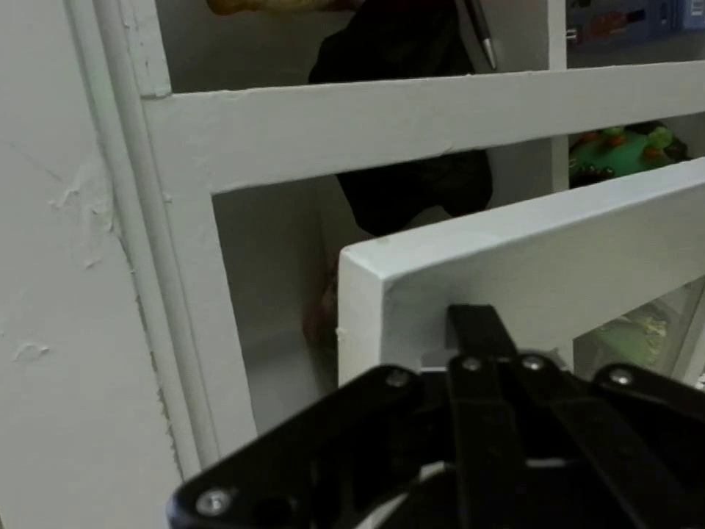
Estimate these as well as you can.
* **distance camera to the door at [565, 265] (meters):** 0.198
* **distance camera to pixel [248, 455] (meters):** 0.097
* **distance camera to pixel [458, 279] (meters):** 0.168
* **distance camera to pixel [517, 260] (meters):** 0.181
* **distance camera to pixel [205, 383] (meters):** 0.255
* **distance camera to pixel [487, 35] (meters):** 0.437
